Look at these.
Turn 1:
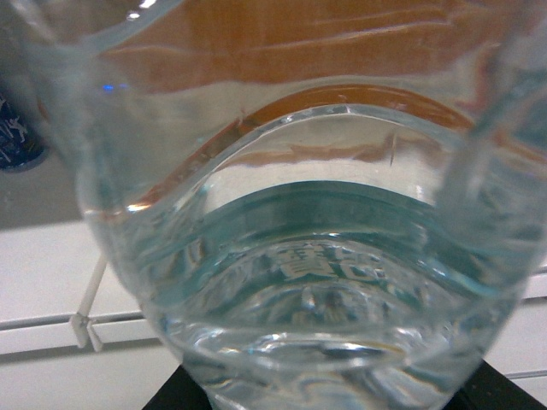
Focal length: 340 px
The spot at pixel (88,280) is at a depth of 35 centimetres.
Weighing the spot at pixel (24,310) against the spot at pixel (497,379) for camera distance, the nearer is the spot at pixel (497,379).
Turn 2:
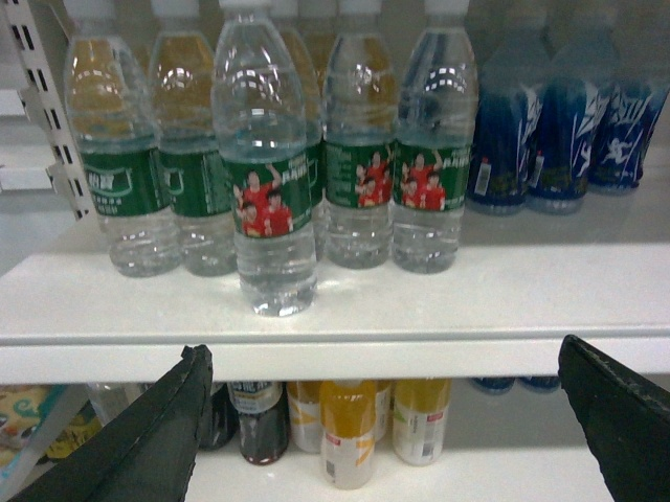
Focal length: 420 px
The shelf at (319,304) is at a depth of 34 centimetres.
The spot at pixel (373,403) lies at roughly 45 centimetres from the camera.
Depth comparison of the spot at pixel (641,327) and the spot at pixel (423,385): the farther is the spot at pixel (423,385).
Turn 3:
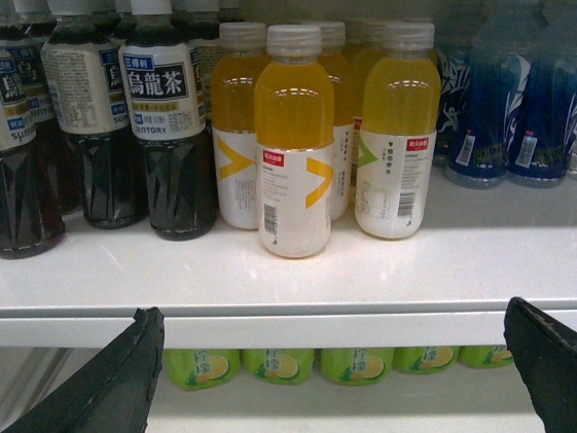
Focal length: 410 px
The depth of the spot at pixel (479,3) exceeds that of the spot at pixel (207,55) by 15 centimetres.
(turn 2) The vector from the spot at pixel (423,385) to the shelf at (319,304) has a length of 19 centimetres.
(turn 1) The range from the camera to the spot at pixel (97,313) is 32 centimetres.
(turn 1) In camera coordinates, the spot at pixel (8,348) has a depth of 32 centimetres.
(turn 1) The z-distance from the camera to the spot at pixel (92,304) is 33 centimetres.
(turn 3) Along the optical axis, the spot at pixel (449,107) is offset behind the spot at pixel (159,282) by 18 centimetres.
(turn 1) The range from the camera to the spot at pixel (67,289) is 34 centimetres.
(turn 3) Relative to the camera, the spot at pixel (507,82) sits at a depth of 44 centimetres.
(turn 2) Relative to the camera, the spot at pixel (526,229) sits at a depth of 46 centimetres.
